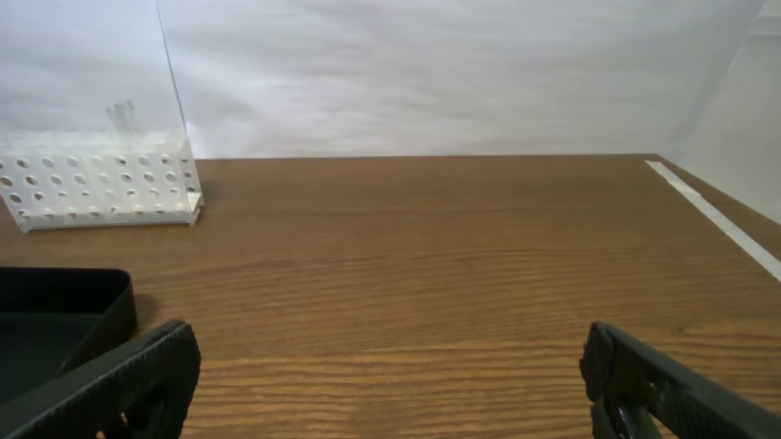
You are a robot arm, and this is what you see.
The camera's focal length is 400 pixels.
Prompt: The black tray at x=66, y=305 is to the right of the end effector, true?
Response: no

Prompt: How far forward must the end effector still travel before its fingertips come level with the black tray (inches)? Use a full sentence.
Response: The fingertips would come level with the black tray after a forward move of 6.9 inches.

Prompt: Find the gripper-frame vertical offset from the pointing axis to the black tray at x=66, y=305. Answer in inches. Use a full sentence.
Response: The gripper's vertical error to the black tray at x=66, y=305, expressed in its own frame, is 5.5 inches down.

